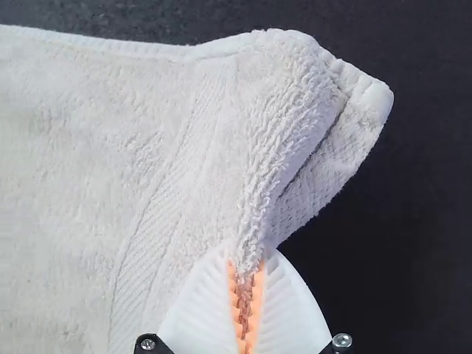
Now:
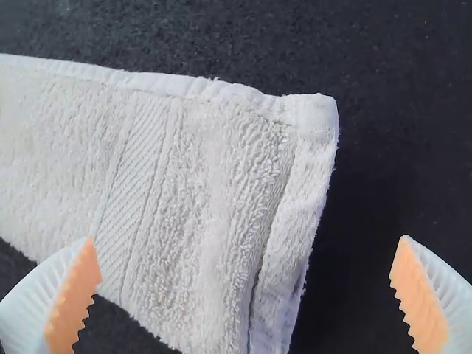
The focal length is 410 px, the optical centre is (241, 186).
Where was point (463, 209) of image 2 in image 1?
out of view
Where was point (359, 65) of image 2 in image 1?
out of view
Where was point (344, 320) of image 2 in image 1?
out of view
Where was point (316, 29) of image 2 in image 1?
out of view
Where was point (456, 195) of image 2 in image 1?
out of view
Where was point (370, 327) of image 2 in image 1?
out of view
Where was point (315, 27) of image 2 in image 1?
out of view
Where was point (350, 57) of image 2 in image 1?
out of view
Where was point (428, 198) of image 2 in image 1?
out of view
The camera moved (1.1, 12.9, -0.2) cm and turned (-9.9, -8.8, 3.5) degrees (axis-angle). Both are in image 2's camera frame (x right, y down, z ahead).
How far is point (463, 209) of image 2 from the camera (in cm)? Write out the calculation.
Same point in image 1: out of view, so can't triangulate
Depth ≈ 14.1 cm
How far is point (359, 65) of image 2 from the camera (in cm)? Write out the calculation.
Same point in image 1: out of view, so can't triangulate
Depth ≈ 15.8 cm
